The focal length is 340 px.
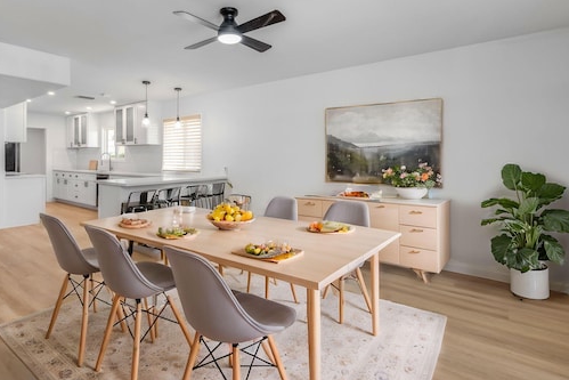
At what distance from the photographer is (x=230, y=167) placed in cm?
580

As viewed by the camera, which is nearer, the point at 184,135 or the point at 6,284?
the point at 6,284

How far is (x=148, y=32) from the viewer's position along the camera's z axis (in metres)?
3.05

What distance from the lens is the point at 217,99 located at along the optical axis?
585 centimetres

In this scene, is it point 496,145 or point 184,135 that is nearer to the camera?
point 496,145

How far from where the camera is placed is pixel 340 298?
2624 millimetres

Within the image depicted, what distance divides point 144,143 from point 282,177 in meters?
3.31

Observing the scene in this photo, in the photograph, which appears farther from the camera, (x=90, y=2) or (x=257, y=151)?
(x=257, y=151)

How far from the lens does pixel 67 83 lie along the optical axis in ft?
12.5

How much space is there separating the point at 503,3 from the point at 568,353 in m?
2.54

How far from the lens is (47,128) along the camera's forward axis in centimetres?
839

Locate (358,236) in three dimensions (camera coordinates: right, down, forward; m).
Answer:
(0.48, 0.30, 2.25)

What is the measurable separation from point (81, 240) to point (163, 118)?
3072 mm

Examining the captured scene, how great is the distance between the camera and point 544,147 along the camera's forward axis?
3.33 m

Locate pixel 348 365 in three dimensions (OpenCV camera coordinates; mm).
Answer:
(383, 1062, 2141)

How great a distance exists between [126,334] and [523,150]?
3.91 m

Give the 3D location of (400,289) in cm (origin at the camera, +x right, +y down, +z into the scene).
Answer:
(112, 95, 339)

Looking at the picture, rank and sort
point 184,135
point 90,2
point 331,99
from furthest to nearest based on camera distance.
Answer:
point 184,135, point 331,99, point 90,2

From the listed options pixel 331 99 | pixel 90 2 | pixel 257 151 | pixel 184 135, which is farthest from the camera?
pixel 184 135

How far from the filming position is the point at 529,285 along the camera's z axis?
3.16 meters

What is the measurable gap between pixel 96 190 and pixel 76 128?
2.26 meters

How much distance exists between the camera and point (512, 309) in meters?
2.98

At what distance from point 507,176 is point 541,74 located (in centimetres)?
104
